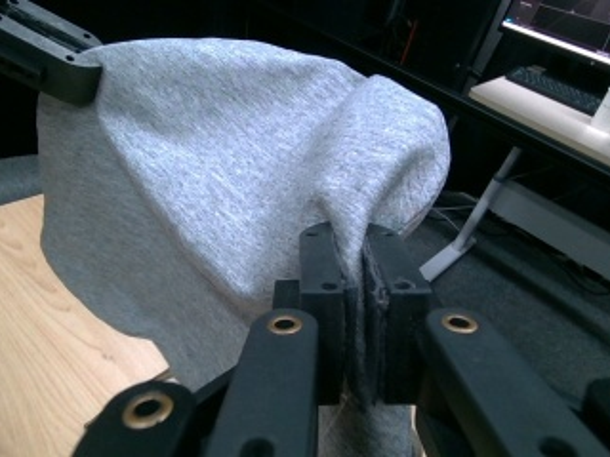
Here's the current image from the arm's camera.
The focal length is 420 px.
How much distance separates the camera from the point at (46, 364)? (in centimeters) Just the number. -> 40.1
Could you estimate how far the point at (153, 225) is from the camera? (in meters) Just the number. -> 0.190
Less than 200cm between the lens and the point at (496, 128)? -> yes
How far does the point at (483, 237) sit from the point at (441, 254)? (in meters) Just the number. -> 0.339
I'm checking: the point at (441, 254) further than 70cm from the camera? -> yes
